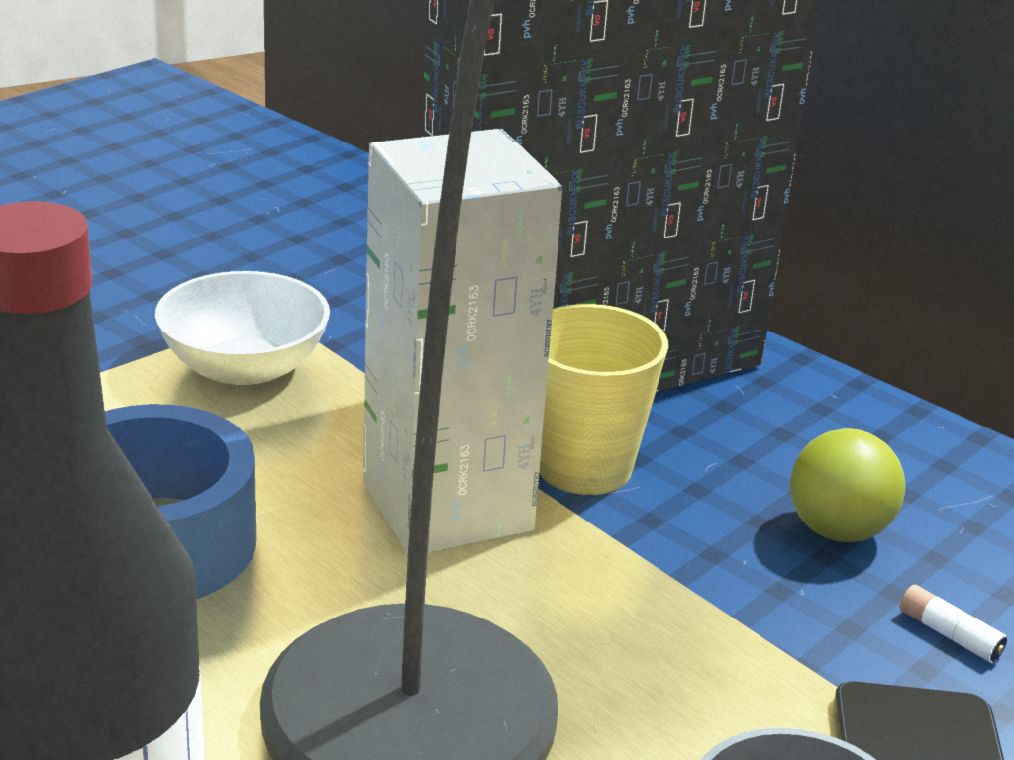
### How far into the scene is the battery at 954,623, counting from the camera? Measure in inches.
31

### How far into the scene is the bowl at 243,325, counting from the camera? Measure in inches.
38

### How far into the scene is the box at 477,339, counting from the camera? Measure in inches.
30

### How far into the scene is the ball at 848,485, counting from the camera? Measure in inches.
32

